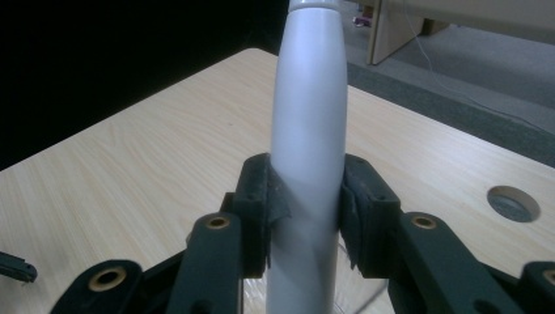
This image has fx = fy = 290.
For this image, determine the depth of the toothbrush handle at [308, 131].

88 millimeters

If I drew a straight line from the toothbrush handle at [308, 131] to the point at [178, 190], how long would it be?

319 millimeters

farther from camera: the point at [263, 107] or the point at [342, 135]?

the point at [263, 107]

